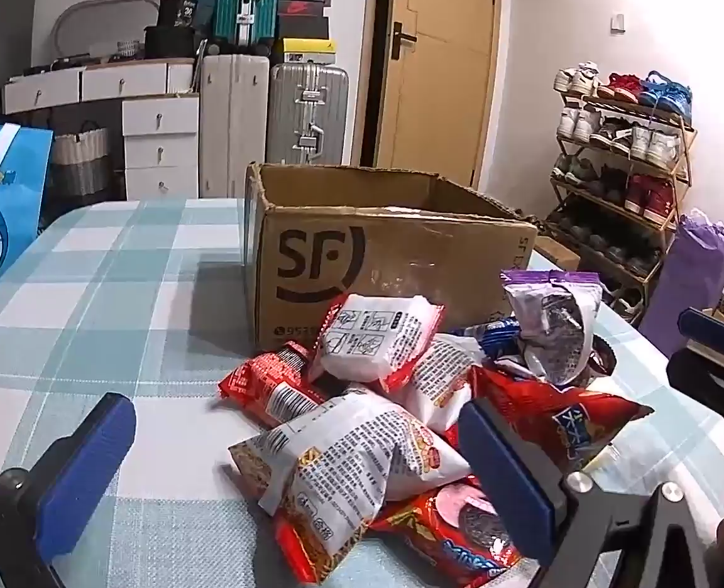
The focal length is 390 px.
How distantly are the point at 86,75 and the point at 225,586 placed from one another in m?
2.06

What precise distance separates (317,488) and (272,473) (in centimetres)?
2.7

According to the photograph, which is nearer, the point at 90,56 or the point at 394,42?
the point at 90,56

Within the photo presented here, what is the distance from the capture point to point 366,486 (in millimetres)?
144

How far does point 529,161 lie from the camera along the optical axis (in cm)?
244.0

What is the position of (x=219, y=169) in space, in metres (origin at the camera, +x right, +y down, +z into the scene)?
(-0.672, -0.603, 1.710)

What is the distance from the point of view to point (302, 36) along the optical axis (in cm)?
169.9

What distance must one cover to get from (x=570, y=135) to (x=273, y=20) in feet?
5.25

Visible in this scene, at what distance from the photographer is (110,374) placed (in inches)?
9.00

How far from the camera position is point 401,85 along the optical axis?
2.18 metres

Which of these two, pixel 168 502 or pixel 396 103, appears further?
pixel 396 103

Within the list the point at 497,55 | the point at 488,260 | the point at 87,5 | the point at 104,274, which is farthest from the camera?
the point at 497,55

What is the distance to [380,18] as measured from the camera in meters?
2.02

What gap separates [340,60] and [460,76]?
2.834 feet

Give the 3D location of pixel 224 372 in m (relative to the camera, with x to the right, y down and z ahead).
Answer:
(-0.096, 0.056, 0.259)

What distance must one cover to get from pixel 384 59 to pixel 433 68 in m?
0.39

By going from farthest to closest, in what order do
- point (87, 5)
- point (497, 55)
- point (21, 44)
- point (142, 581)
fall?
point (497, 55), point (87, 5), point (21, 44), point (142, 581)

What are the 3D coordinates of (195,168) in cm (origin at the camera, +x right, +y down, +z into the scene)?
(-78.6, -61.1, 167.6)

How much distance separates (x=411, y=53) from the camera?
2114mm

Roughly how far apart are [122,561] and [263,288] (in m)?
0.20

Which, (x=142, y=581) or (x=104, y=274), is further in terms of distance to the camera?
(x=104, y=274)

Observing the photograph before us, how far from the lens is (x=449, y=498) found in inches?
6.21

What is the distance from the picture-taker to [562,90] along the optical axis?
1.67m
